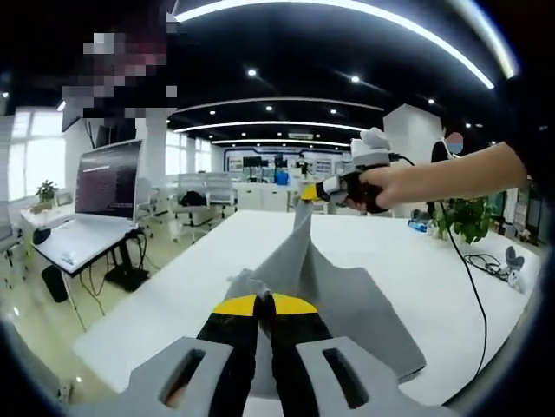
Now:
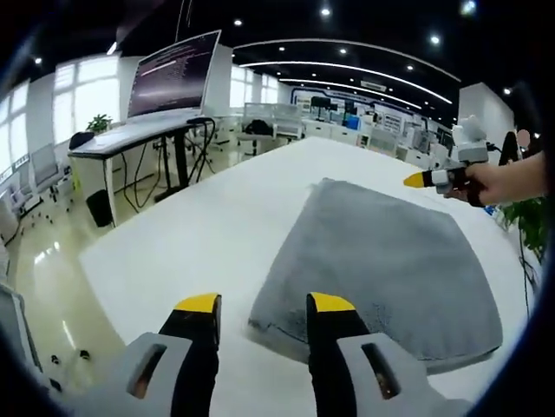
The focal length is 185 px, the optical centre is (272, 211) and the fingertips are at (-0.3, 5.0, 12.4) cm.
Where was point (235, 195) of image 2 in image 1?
[175, 296]
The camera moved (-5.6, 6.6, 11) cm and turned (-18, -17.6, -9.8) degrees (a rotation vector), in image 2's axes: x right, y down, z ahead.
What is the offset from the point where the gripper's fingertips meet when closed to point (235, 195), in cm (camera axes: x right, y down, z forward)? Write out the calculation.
Same point in image 1: (175, 296)
Lens distortion: too large to triangulate
Depth by eye ~ 30.2 cm
Right of the camera ~ -6.2 cm
Down from the camera ~ -2.5 cm
From the fingertips = (right, down, depth) - fingertips = (-6.2, -2.5, 30.2) - (-0.3, 5.0, 12.4) = (-5.9, -7.5, 17.8) cm
Between the fingers? no
